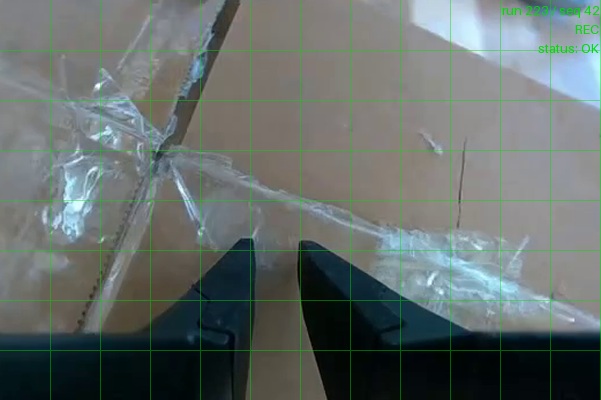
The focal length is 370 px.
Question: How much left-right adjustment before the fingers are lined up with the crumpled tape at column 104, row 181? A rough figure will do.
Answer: For the crumpled tape at column 104, row 181: 5 cm left.

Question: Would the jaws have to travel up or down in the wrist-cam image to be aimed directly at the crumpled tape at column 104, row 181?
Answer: I'd say up.

